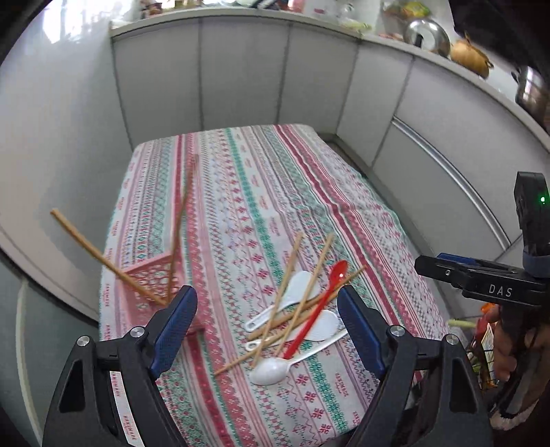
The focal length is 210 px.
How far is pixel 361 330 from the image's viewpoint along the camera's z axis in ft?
0.276

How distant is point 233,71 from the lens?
753 millimetres

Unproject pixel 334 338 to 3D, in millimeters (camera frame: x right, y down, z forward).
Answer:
(96, 156, 271)

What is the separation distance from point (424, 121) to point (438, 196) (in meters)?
0.307

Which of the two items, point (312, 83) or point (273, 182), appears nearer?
point (273, 182)

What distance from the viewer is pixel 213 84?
0.780m

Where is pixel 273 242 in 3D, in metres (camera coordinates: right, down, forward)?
(0.008, 0.017, 0.364)

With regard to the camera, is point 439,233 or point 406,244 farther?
point 439,233

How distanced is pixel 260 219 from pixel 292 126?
1.455 feet

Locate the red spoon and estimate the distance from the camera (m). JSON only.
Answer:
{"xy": [320, 303], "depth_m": 0.298}

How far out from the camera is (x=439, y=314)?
29.7 centimetres

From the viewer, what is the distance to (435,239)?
26.48 inches

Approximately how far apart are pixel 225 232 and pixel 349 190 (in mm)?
309

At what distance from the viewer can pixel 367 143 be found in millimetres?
963

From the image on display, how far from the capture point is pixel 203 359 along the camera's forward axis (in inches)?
9.30

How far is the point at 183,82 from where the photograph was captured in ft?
2.378

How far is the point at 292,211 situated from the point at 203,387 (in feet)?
1.106
